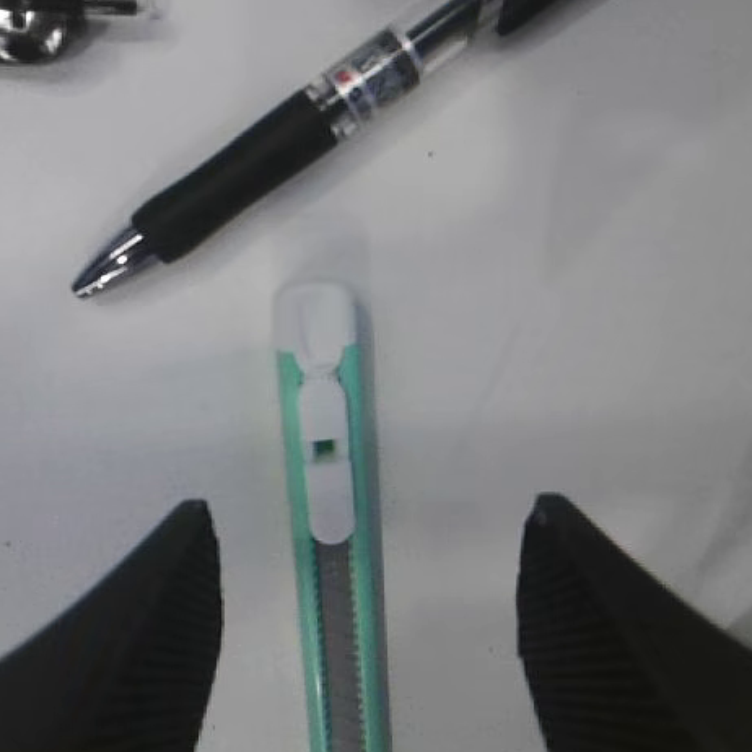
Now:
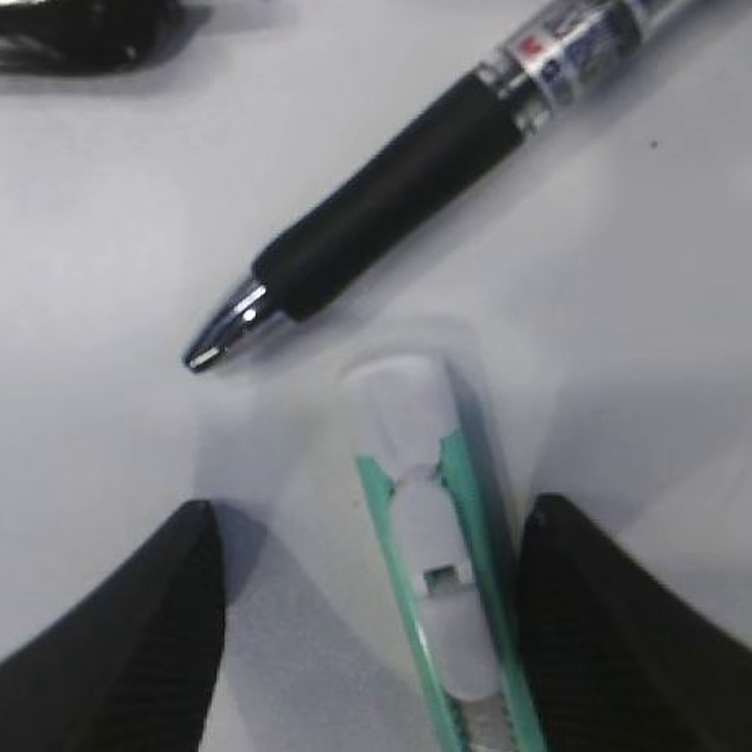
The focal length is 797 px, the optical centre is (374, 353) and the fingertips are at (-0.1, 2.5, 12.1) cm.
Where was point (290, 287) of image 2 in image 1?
[161, 236]
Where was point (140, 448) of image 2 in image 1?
[32, 355]
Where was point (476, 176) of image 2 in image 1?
[304, 165]
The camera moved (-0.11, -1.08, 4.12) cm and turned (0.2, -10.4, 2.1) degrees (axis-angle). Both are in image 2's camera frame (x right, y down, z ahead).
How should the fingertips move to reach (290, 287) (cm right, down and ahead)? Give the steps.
In image 1: (161, 236)
Lens distortion: small
Without the rotation = (161, 236) rotated by (-0.2, 10.4, -2.1) degrees = (307, 247)
Disparity in y = 247 - 287 = -40 px
Pixels from centre = 247 - 353 = -106 px
Depth = (focal length * move down - pixels from centre * move ahead) / disparity = (797 * (-1.08) - (-106) * 4.12) / (-40) = (-860.76 - (-436.72)) / (-40) = -424.04 / (-40) = 10.6 cm
Right of the camera = (x - centre x) * depth / focal length = (290 - 374) * 10.6 / 797 = -1.1 cm
Down from the camera = (y - centre y) * depth / focal length = (287 - 353) * 10.6 / 797 = -0.9 cm
Offset = (right, down, depth) - fingertips = (-1.1, -0.9, 10.6) - (-0.1, 2.5, 12.1) = (-1.0, -3.4, -1.5) cm
Would the fingertips close on that exact spot? no
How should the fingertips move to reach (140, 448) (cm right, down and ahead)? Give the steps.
In image 1: (32, 355)
Lens distortion: small
Without the rotation = (32, 355) rotated by (-0.2, 10.4, -2.1) degrees = (193, 367)
Disparity in y = 367 - 448 = -81 px
Pixels from centre = 367 - 353 = 14 px
Depth = (focal length * move down - pixels from centre * move ahead) / disparity = (797 * (-1.08) - 14 * 4.12) / (-81) = (-860.76 - 57.68) / (-81) = -918.44 / (-81) = 11.3 cm
Right of the camera = (x - centre x) * depth / focal length = (140 - 374) * 11.3 / 797 = -3.3 cm
Down from the camera = (y - centre y) * depth / focal length = (448 - 353) * 11.3 / 797 = 1.3 cm
Offset = (right, down, depth) - fingertips = (-3.3, 1.3, 11.3) - (-0.1, 2.5, 12.1) = (-3.2, -1.2, -0.8) cm
Would the fingertips close on that exact spot? maybe
